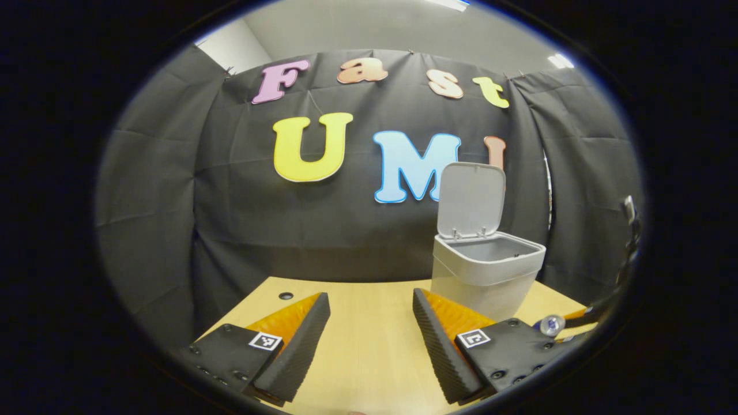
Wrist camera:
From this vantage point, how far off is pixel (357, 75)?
approx. 66.3 cm
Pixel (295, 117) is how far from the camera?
approx. 66.4 cm
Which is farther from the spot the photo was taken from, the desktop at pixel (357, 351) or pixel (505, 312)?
the desktop at pixel (357, 351)
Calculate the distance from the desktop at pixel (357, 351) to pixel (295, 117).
approx. 97.0 cm
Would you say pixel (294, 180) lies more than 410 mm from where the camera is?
yes
